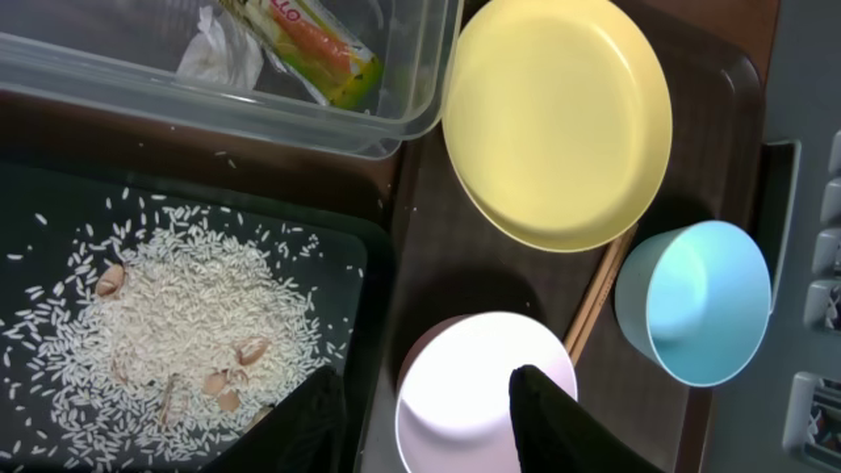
1. Describe the move, relative to the hand, that would put the fingertips at the yellow plate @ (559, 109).
0.100 metres to the right, 0.019 metres up, 0.253 metres forward
